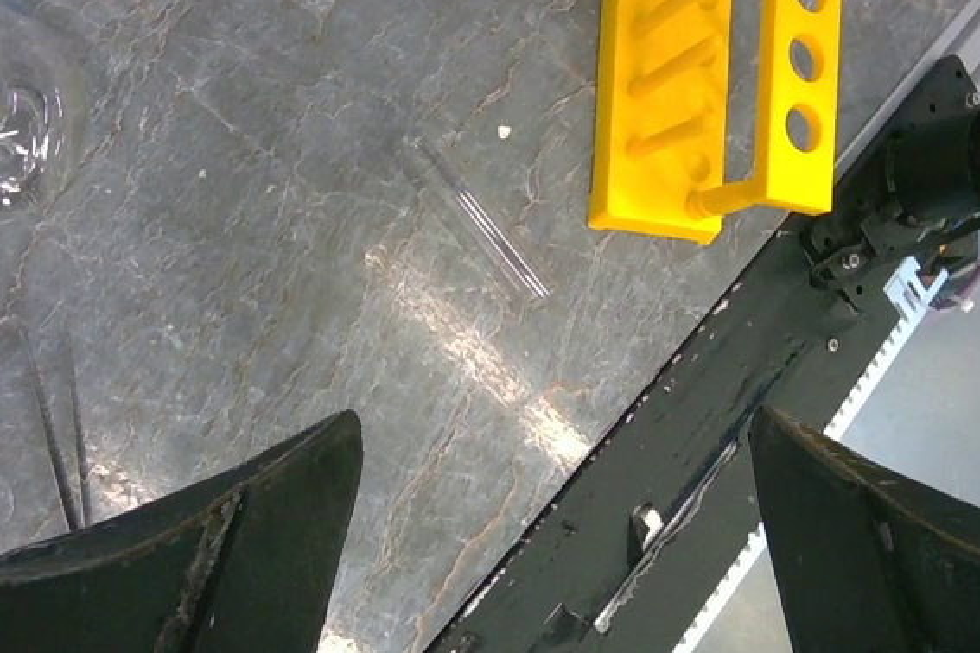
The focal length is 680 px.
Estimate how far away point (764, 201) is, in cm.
29.9
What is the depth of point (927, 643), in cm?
7.8
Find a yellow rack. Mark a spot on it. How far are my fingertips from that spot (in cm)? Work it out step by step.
Where the fingertips would meet: pixel (555, 427), depth ≈ 14.9 cm
Yellow rack: pixel (659, 185), depth ≈ 35.5 cm
Ahead = object depth − fingertip depth = 35.5 − 14.9 = 20.6 cm
Right of the fingertips ≈ 5.2 cm
Down from the fingertips ≈ -10.1 cm
Straight-line distance = √(ahead² + right² + down²) = √(20.6² + 5.2² + (-10.1)²) = 23.5 cm
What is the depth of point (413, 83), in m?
0.313
